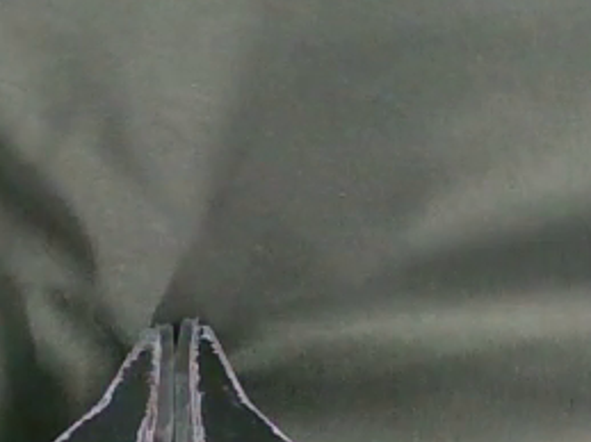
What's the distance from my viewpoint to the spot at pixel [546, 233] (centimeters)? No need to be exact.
13cm, roughly.
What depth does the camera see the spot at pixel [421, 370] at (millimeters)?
About 138mm.
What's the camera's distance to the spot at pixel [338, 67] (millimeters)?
I'd estimate 119mm.
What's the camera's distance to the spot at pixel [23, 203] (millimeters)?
Roughly 133mm.
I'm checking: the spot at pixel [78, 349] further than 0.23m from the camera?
no
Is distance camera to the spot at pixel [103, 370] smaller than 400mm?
yes
